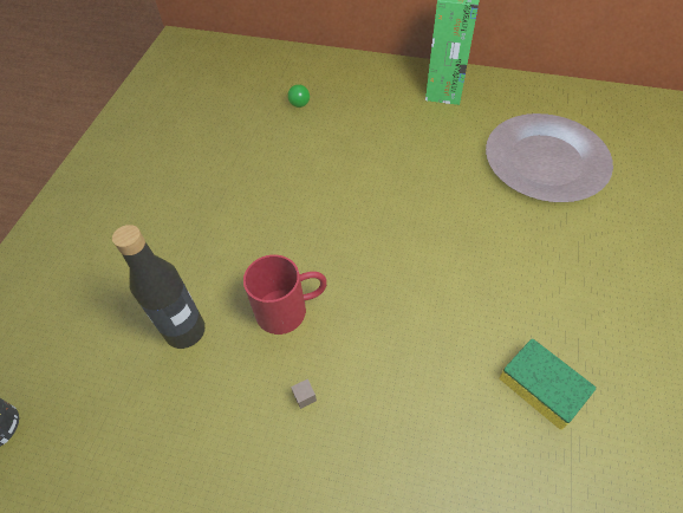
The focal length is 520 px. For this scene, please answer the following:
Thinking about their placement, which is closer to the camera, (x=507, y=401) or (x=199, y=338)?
(x=507, y=401)

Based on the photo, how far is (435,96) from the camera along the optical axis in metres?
1.032

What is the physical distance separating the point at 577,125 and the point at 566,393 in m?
0.542

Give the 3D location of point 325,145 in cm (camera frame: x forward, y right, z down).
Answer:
(98.3, -3.0, -20.7)

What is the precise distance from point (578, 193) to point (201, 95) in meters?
0.750

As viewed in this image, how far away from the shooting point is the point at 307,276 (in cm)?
72.3

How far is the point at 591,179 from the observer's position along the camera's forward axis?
0.900 meters

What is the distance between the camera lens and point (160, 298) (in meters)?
0.645

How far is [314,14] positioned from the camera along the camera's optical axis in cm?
111.6

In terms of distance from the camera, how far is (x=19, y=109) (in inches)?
90.62

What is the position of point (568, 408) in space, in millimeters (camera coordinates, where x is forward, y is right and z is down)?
(653, 286, 191)

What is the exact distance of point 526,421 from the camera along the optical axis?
2.233 ft

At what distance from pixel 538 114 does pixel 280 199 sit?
51.7 centimetres

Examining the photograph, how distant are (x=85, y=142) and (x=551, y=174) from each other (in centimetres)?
86.6

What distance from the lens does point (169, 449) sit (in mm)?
678

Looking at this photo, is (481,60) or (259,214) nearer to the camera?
(259,214)

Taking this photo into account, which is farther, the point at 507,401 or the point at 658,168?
the point at 658,168
